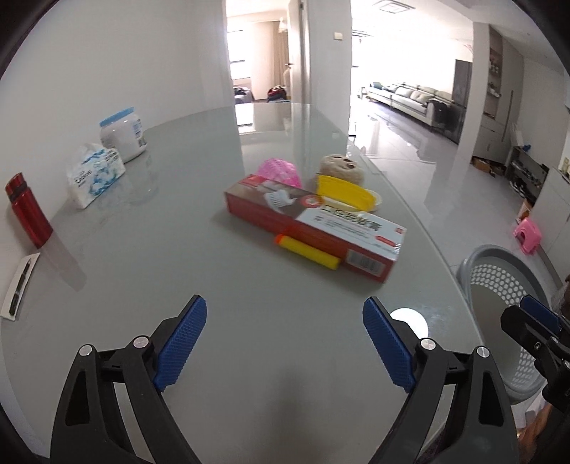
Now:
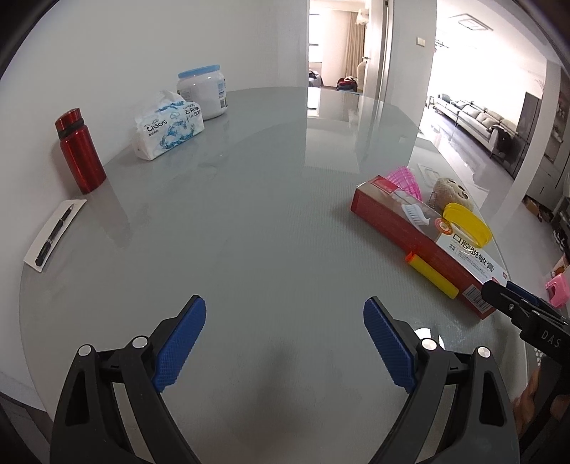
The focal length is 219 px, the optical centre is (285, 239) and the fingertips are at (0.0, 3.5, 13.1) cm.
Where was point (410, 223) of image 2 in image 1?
[271, 207]
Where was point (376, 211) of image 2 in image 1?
[244, 207]
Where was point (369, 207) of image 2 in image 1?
[238, 205]
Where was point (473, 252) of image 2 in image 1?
[349, 217]
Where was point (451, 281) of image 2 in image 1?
[328, 251]
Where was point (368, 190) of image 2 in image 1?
[234, 190]
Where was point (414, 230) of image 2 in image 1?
[275, 213]
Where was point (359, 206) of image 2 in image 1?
[232, 206]
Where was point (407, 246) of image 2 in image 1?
[277, 230]
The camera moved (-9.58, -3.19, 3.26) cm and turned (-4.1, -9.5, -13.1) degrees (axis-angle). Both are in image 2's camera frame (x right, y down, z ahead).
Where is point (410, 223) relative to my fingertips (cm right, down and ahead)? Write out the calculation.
In image 1: (271, 207)
Lens distortion: too large to triangulate
Depth by eye ≈ 19.8 cm
Right of the camera ≈ 12.9 cm
Down from the camera ≈ -1.7 cm
Offset = (right, down, depth) − fingertips = (12.9, -1.7, 19.8) − (0.0, 3.5, 13.1) = (12.9, -5.2, 6.7) cm
Between the fingers? no
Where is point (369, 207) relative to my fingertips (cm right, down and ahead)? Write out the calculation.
In image 1: (238, 205)
Lens distortion: too large to triangulate
Depth by eye ≈ 23.6 cm
Right of the camera ≈ 9.7 cm
Down from the camera ≈ -3.7 cm
Offset = (right, down, depth) − fingertips = (9.7, -3.7, 23.6) − (0.0, 3.5, 13.1) = (9.7, -7.2, 10.5) cm
Between the fingers? no
